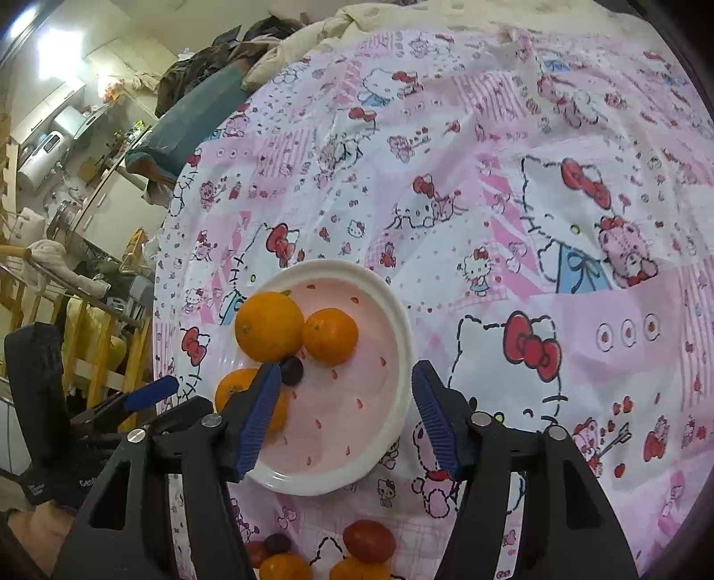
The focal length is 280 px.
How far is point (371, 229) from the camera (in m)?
0.25
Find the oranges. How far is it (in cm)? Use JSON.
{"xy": [269, 326], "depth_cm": 21.3}
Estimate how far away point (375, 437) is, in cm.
16.6
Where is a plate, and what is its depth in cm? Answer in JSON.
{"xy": [357, 431], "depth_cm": 18.4}
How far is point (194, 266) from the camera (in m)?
0.34
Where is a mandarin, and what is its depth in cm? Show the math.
Position in the image: (330, 337)
Edge pixels: (305, 320), (353, 351)
Size in the image = sqrt((353 - 305)^2 + (351 - 320)^2) = 57 px
True size ≈ 4.4 cm
Distance = focal length * true size / size in the image = 280 * 4.4 / 57 = 21.6 cm
